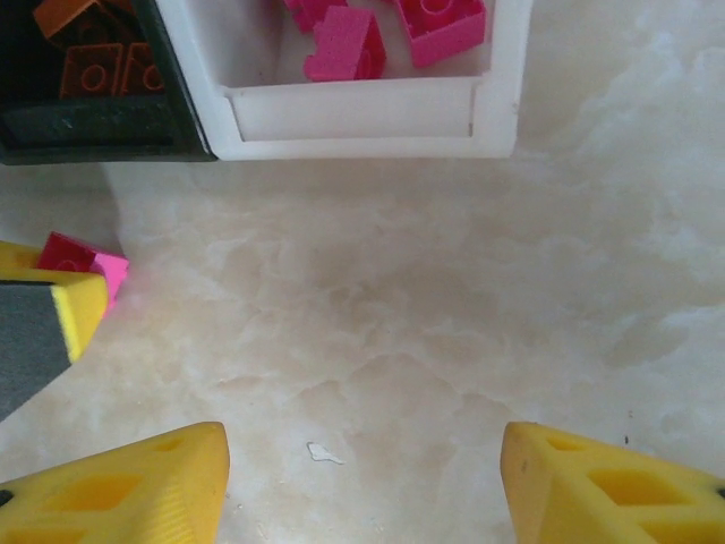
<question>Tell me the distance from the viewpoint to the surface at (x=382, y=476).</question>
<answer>18.2 centimeters</answer>
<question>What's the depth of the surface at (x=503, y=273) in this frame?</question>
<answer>18.3 centimeters</answer>
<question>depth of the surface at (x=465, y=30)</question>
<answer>18.2 centimeters</answer>
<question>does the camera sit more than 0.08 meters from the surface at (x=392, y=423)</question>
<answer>yep</answer>
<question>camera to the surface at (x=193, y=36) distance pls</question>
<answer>15.4 centimeters</answer>
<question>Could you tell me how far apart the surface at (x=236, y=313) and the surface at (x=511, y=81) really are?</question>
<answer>14.8 centimeters</answer>
